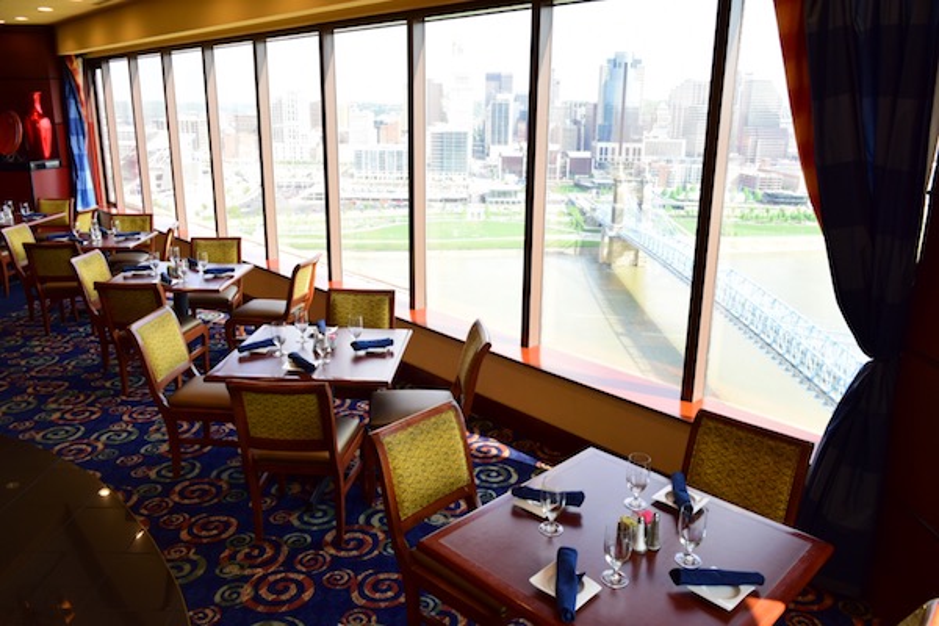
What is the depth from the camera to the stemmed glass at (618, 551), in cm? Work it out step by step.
Opposite edges: (619, 521), (613, 589)
True size parallel to the image plane ≈ 20.8 cm
Apparent size = sqrt((619 - 613)^2 + (589 - 521)^2) = 68 px
Focal length ≈ 740 px
Depth = focal length * true size / apparent size = 740 * 20.8 / 68 = 226.4 cm
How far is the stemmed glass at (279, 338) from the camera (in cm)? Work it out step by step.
Opposite edges: (279, 324), (282, 356)
True size parallel to the image plane ≈ 18.9 cm
Apparent size = sqrt((282 - 279)^2 + (356 - 324)^2) = 32 px
Depth = focal length * true size / apparent size = 740 * 18.9 / 32 = 437.1 cm
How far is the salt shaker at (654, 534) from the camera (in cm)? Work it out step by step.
Opposite edges: (654, 512), (654, 551)
True size parallel to the image plane ≈ 13.2 cm
Apparent size = 551 - 512 = 39 px
Depth = focal length * true size / apparent size = 740 * 13.2 / 39 = 250.5 cm
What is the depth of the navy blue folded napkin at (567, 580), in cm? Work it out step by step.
Opposite edges: (569, 546), (567, 622)
True size parallel to the image plane ≈ 22.4 cm
Apparent size = sqrt((569 - 567)^2 + (622 - 546)^2) = 76 px
Depth = focal length * true size / apparent size = 740 * 22.4 / 76 = 218.1 cm
